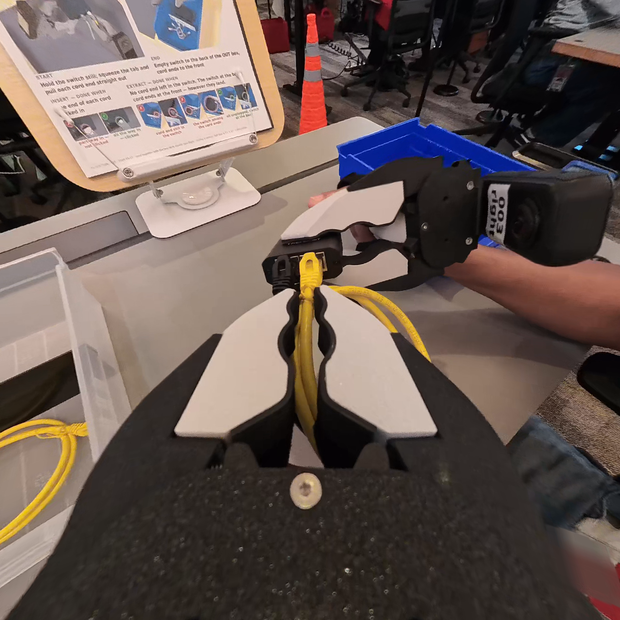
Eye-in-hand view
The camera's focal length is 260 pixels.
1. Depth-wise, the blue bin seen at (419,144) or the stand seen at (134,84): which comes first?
The stand, by the look of it.
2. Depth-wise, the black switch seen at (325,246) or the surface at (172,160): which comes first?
The black switch seen at (325,246), by the look of it.
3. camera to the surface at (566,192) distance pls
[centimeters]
It's about 12.0 cm away.
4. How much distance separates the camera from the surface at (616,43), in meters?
Roughly 1.080 m from the viewpoint.
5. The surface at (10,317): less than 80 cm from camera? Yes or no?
Yes.
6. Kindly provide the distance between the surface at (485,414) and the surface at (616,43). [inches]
About 71.0 in, straight-line.
